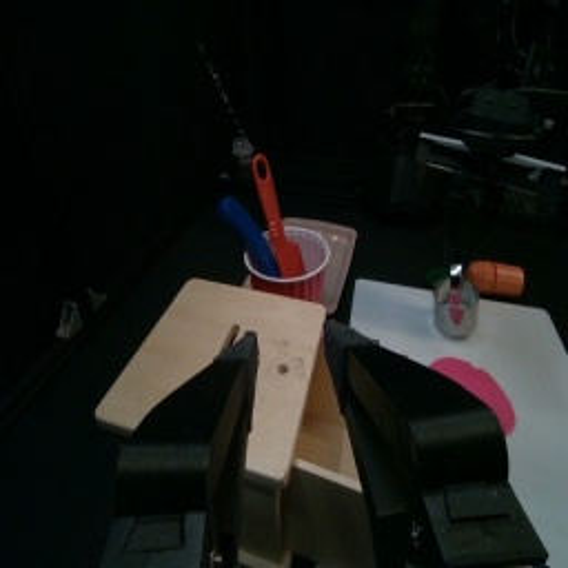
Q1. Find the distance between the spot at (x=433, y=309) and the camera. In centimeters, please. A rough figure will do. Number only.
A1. 47

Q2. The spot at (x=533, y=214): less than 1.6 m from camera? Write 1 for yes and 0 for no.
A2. 1

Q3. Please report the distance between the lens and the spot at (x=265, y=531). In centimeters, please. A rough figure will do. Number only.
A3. 25

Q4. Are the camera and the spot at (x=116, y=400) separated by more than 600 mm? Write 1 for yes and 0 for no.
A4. 0

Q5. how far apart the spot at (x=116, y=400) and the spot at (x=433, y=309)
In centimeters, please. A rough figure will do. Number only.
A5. 39

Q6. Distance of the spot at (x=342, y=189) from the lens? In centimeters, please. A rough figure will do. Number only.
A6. 78

